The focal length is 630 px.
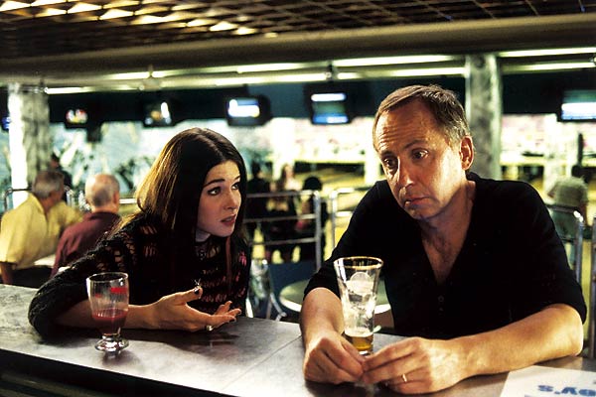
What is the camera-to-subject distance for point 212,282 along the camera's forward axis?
2166 millimetres

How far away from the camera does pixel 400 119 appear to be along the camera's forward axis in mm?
1837

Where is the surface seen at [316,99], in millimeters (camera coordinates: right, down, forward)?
(234, -1256, 8016)

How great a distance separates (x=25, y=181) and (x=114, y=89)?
2.53 metres

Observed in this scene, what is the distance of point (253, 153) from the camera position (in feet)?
40.0

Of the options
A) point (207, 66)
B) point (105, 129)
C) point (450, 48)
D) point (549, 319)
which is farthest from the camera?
point (105, 129)

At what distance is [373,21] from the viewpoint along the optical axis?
5766 mm

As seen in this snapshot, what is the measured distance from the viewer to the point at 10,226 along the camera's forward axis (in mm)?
5137

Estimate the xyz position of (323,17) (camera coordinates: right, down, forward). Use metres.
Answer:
(0.22, -1.58, 5.48)

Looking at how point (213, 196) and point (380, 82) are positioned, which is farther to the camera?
point (380, 82)

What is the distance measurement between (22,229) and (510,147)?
29.9 feet

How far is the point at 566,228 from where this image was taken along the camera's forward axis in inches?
258

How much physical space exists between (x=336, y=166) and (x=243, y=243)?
1230 centimetres

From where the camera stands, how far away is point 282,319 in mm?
6363

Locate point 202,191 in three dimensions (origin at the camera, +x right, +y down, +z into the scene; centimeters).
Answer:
(-32, -2, 209)

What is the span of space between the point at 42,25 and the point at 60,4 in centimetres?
102

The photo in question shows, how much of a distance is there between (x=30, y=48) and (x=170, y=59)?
1.78 m

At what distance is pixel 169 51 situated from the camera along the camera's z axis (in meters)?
6.89

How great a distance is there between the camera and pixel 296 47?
6.27 metres

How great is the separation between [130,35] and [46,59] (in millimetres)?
1954

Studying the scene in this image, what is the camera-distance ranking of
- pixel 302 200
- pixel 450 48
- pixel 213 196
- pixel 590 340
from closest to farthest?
pixel 213 196
pixel 590 340
pixel 450 48
pixel 302 200

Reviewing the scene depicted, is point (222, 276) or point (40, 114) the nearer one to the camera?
point (222, 276)

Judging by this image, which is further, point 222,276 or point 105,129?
point 105,129
